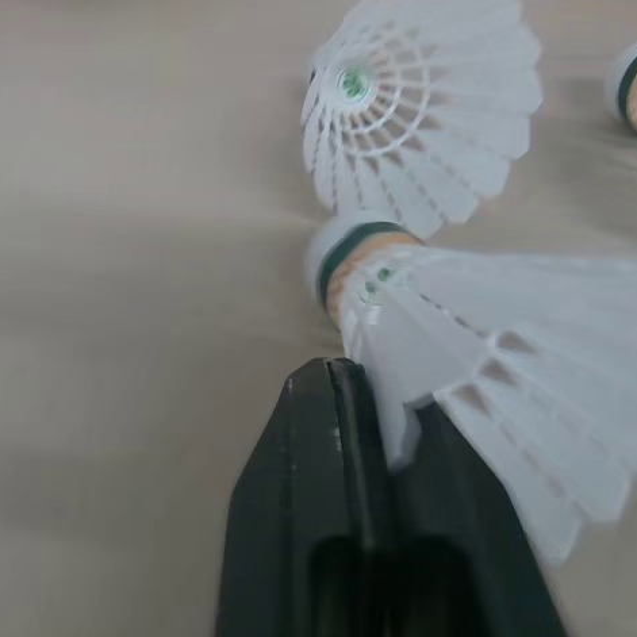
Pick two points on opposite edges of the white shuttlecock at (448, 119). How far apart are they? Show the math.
Physical span ≈ 7.0 cm
Edge pixels: (303, 119), (529, 119)
Apparent span = 529 - 303 = 226 px
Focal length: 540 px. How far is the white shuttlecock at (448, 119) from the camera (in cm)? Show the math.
Distance = focal length * physical span / apparent span = 540 * 7.0 / 226 = 16.7 cm
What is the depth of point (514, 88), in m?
0.153
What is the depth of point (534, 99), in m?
0.151
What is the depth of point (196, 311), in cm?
14.3
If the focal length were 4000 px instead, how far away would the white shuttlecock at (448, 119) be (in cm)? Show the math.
Distance = focal length * physical span / apparent span = 4000 * 7.0 / 226 = 123.9 cm
